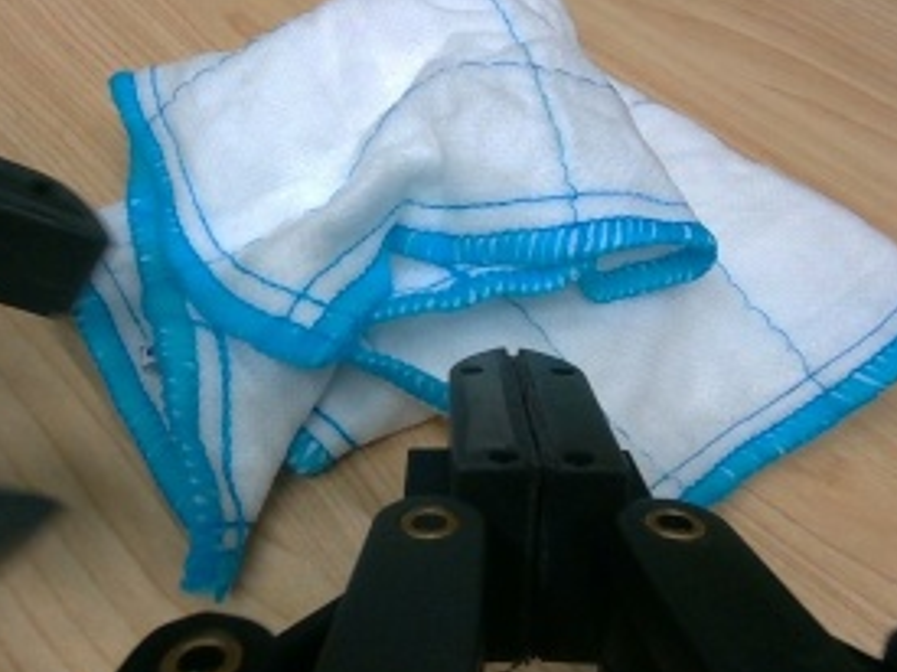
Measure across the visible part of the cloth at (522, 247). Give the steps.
Real size ≈ 16.6 cm
Edges: (84, 330), (815, 193)
Apparent size = √((815 - 84)² + (330 - 193)²) = 744 px
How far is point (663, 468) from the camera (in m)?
0.143
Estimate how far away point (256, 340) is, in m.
0.127
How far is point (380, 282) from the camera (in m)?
0.137
